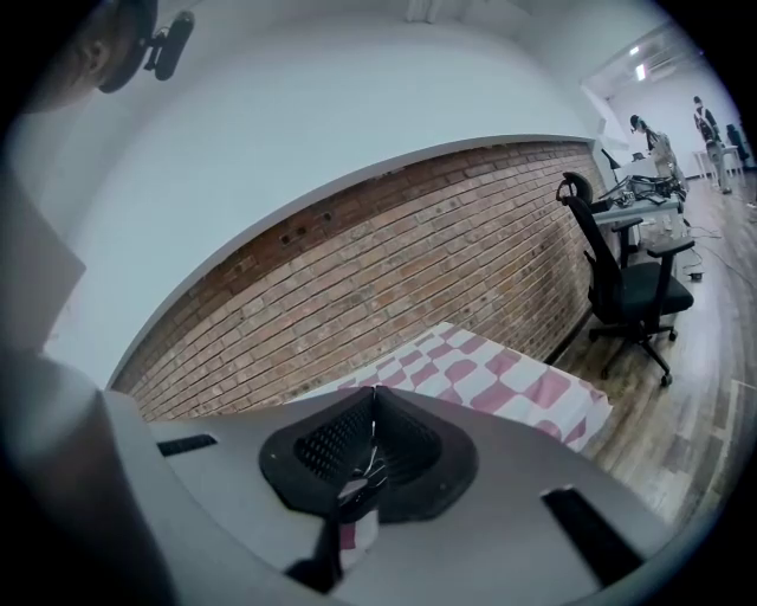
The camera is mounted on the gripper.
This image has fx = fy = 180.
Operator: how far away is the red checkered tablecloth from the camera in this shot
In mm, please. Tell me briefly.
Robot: 480mm from the camera.
